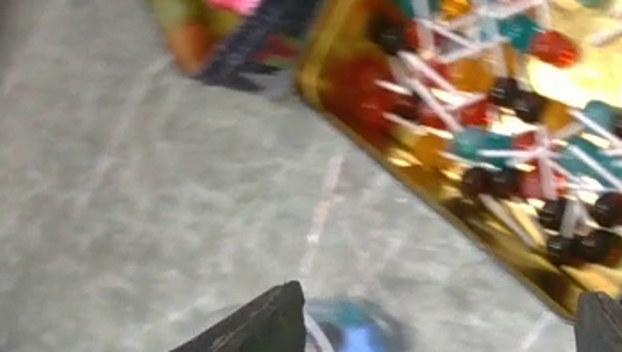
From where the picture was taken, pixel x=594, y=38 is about 29.0 cm away.
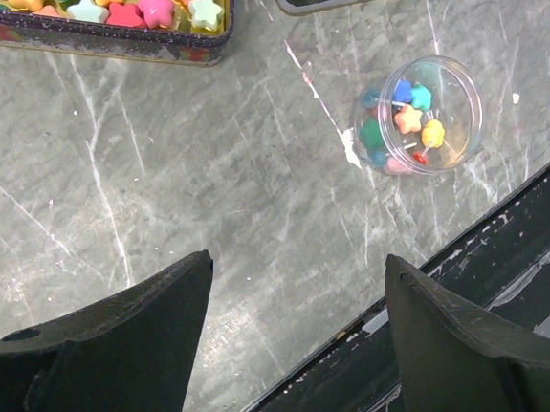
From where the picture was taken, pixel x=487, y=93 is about 36.2 cm away.
